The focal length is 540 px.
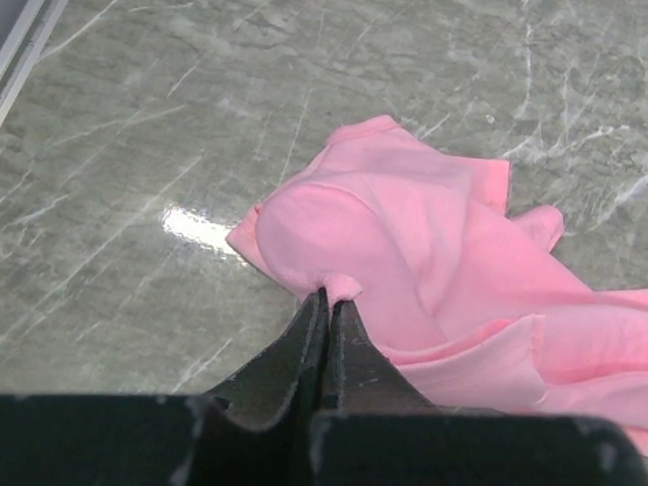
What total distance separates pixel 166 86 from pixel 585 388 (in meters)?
0.36

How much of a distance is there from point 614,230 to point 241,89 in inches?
12.27

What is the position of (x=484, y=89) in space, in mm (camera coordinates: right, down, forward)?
(129, -123, 422)

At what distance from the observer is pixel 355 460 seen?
0.104 ft

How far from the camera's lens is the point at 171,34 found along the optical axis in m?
0.40

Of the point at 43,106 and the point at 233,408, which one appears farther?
the point at 43,106

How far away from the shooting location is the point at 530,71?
42.9cm

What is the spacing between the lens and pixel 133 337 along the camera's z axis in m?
0.37

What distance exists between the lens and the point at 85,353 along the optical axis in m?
0.36

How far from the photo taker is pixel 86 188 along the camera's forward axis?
1.240 feet

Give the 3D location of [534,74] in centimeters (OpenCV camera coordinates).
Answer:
(17.3, -13.8, 42.9)

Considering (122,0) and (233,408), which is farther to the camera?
(122,0)

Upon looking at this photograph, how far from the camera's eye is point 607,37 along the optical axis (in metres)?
0.44

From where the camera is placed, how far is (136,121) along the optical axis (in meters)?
0.39

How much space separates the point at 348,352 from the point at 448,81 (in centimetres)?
36.4

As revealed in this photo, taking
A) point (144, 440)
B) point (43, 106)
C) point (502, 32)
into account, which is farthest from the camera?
point (502, 32)

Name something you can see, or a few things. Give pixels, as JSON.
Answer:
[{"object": "pink t-shirt", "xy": [440, 256]}]

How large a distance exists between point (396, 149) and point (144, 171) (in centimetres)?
17.8
